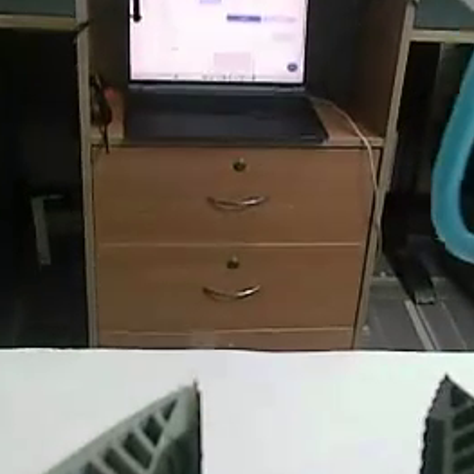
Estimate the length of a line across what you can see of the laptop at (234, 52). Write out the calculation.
Physical span ≈ 39.8 cm
Edges: (130, 50), (304, 54)
Apparent span = √((304 − 130)² + (54 − 50)²) = 174 px
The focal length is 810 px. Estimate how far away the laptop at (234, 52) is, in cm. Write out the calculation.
Depth = focal length × physical span ÷ apparent span = 810 × 39.8 ÷ 174 = 185.3 cm
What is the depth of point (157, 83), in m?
1.88
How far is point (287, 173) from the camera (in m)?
1.76
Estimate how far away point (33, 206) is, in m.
2.53
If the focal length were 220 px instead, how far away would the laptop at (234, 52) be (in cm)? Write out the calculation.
Depth = focal length × physical span ÷ apparent span = 220 × 39.8 ÷ 174 = 50.3 cm
